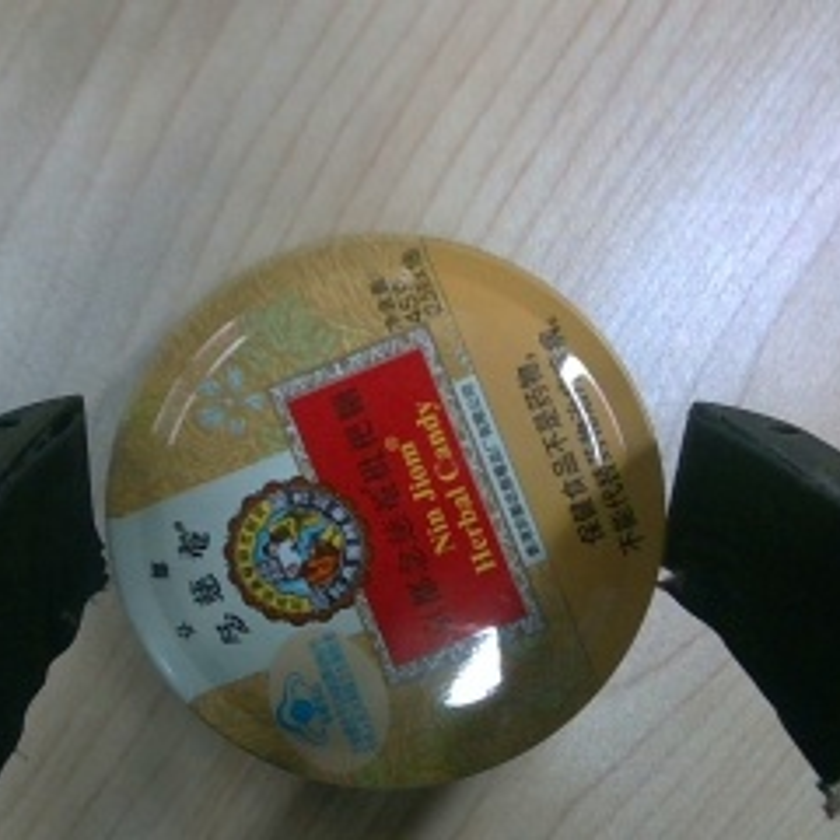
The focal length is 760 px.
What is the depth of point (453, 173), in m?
0.115
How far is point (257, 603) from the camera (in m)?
0.083
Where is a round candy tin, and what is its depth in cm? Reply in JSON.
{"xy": [383, 509], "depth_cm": 8.2}
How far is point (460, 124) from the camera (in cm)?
11.5
